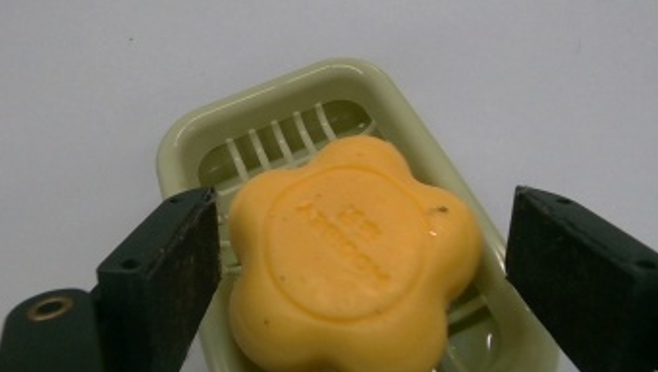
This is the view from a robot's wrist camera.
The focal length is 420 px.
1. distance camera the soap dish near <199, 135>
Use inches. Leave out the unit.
5.7
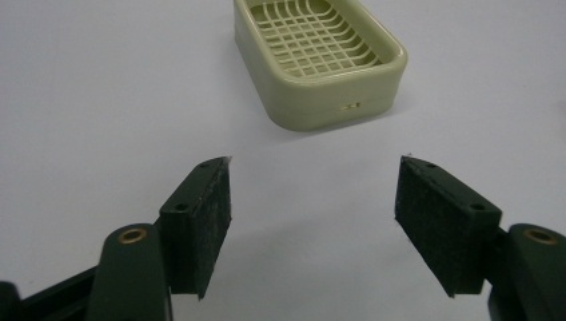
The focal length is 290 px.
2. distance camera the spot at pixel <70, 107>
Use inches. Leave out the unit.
7.0
